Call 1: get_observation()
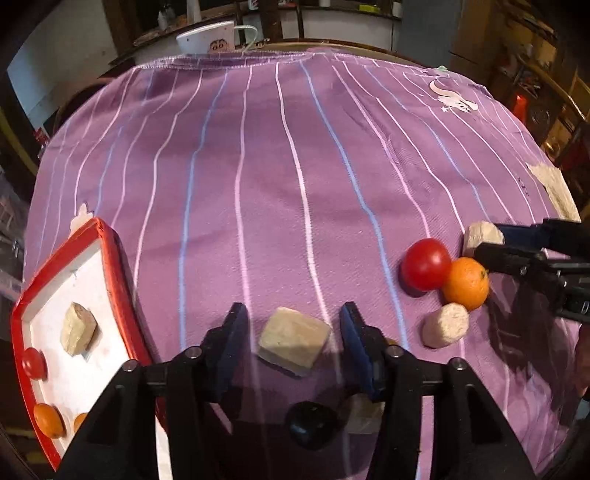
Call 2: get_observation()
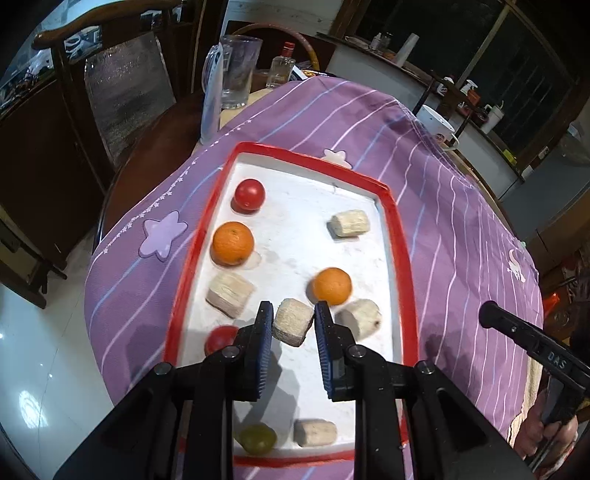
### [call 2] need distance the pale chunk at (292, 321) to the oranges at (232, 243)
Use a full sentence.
The vector from the pale chunk at (292, 321) to the oranges at (232, 243) has a length of 93mm.

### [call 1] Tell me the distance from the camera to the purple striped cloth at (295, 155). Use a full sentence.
The distance from the camera to the purple striped cloth at (295, 155) is 176mm.

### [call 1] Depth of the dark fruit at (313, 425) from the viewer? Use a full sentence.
As far as I can tell, the dark fruit at (313, 425) is 81mm from the camera.

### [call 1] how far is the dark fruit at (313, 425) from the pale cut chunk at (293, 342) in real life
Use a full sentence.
The dark fruit at (313, 425) lies at a distance from the pale cut chunk at (293, 342) of about 43mm.

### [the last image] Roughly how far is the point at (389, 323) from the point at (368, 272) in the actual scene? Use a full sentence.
Taking depth into account, the point at (389, 323) and the point at (368, 272) are 59mm apart.

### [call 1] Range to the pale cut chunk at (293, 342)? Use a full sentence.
The camera sees the pale cut chunk at (293, 342) at a depth of 98mm.

